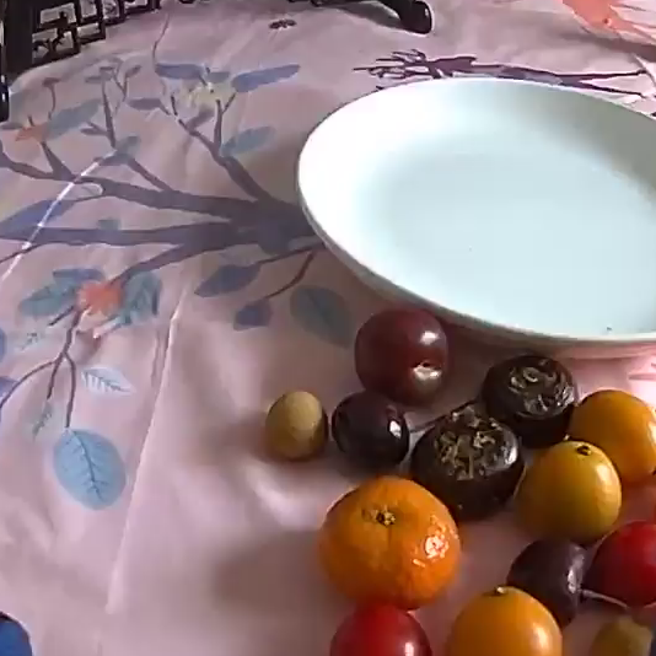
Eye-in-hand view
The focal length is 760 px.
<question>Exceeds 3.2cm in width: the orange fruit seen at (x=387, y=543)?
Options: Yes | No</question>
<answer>Yes</answer>
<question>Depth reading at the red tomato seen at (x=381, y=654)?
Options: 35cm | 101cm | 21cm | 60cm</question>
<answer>21cm</answer>
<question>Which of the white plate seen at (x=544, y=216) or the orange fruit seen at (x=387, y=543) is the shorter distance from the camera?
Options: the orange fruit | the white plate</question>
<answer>the orange fruit</answer>
